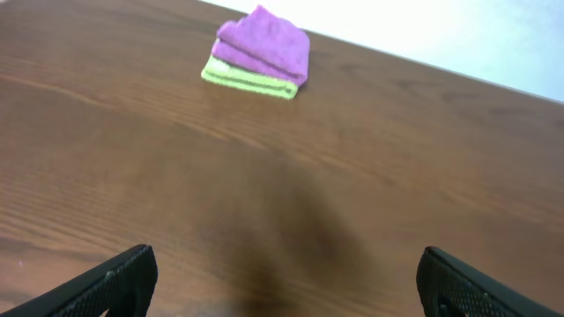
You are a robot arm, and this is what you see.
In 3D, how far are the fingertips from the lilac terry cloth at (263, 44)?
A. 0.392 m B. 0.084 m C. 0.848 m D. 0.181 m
A. 0.392 m

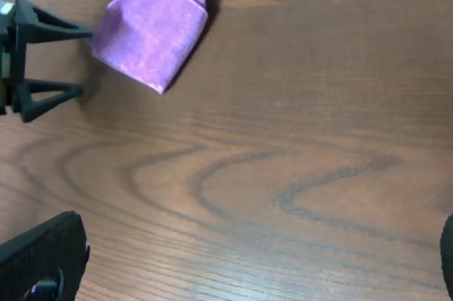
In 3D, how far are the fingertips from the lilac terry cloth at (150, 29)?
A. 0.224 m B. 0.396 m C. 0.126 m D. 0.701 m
B. 0.396 m

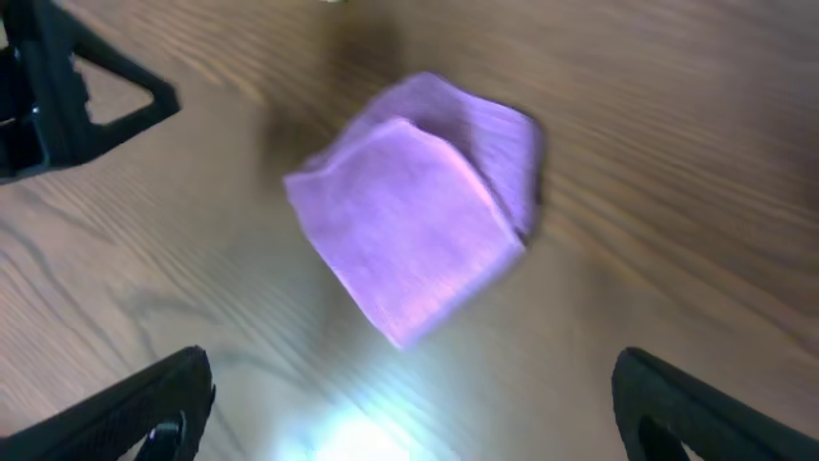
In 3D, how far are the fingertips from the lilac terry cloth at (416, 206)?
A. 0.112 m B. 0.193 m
B. 0.193 m

